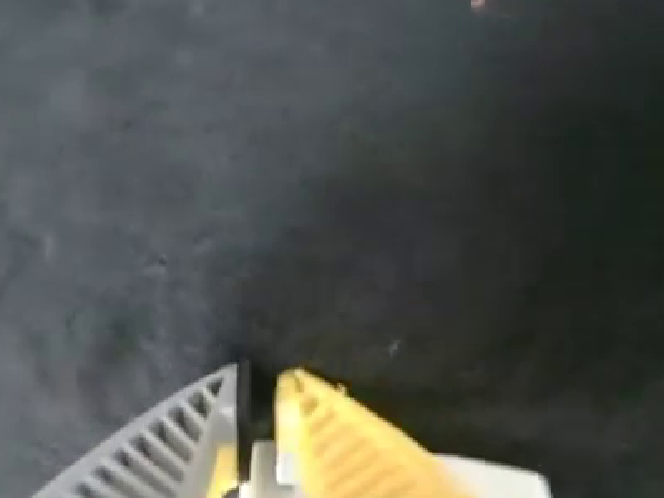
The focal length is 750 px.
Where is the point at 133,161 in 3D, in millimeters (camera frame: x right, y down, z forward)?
(-20, -9, 76)

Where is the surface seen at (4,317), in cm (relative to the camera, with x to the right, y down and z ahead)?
(-4.2, 0.9, 9.5)

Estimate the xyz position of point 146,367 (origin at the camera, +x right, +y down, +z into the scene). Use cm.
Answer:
(-2.4, 1.6, 9.8)

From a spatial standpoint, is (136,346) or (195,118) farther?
(136,346)

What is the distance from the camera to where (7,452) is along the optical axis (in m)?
0.12

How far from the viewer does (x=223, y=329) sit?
0.09 metres

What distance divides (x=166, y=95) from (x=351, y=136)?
0.058ft

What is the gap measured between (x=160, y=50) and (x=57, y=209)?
2.5 cm

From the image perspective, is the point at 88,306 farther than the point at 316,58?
Yes

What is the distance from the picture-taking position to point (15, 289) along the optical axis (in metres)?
0.09

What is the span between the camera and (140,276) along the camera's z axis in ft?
0.28

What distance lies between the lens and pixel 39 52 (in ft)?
0.23

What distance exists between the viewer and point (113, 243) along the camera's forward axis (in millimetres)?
84

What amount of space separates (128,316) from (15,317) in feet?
0.05

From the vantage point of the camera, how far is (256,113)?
0.07 m

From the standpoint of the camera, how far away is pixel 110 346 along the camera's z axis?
9.6 centimetres

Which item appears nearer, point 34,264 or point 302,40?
point 302,40

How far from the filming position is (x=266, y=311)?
3.51 inches

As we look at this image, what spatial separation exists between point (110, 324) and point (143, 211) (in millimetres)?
20
